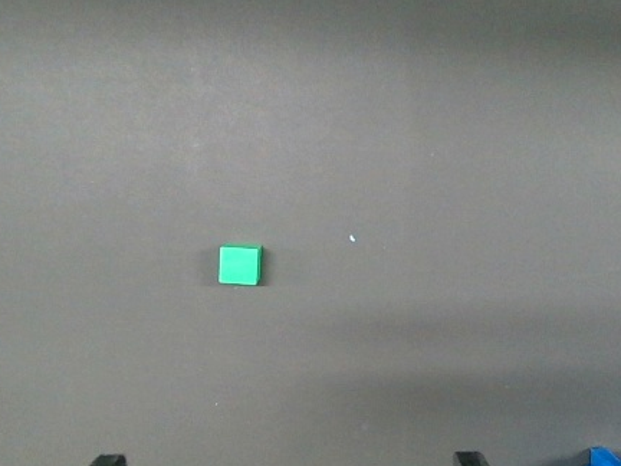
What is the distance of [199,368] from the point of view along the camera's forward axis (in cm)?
57.6

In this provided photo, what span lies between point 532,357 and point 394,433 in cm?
16.7

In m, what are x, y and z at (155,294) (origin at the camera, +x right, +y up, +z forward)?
(-0.159, -0.063, 0.574)

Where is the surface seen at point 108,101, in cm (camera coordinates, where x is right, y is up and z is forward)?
(-19.6, 12.7, 55.9)

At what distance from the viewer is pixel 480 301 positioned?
56.9 centimetres

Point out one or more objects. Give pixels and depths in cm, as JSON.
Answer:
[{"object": "green cube", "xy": [240, 266], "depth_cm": 55.1}]

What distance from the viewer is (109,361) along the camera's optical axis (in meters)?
0.575

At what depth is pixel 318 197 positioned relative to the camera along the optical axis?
565 millimetres

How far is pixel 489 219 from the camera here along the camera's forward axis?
56.4 cm

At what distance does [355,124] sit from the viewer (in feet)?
1.841

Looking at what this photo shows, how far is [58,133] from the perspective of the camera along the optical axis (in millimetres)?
561

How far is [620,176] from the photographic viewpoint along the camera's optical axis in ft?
1.856

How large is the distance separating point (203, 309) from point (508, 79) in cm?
38.3

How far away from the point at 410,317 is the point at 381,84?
235 millimetres

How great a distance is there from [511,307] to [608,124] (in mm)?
209
